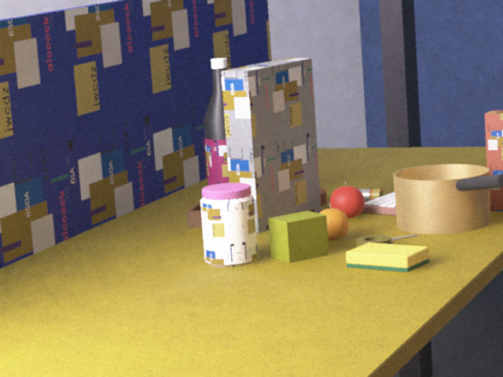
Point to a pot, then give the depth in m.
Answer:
[444,198], 2.703 m

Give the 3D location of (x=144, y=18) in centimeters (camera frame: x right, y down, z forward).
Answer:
(-21.8, -34.6, 318.4)

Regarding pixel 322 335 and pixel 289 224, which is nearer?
pixel 322 335

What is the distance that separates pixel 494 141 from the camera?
9.366 ft

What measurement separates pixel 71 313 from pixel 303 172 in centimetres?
73.4

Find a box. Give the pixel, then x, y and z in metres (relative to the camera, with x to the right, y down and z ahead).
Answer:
(299, 236), at (0.078, 0.080, 2.576)

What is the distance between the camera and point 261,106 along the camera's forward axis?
281.5 centimetres

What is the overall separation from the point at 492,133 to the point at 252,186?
44.9cm

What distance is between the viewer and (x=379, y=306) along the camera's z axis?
225.2 cm

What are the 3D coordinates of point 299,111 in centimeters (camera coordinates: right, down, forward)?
(9.0, -14.3, 291.5)

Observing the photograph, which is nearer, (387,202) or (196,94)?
(387,202)

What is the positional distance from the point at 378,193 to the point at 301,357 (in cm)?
105.1

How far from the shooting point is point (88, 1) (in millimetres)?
5719

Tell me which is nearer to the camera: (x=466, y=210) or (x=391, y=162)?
(x=466, y=210)

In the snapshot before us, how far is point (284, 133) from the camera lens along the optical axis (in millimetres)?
2879

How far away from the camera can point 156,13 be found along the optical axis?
323.3 centimetres

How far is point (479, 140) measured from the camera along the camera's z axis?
242.30 inches

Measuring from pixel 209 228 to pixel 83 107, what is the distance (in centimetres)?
50.5

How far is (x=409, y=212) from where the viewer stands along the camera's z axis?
2.738 meters
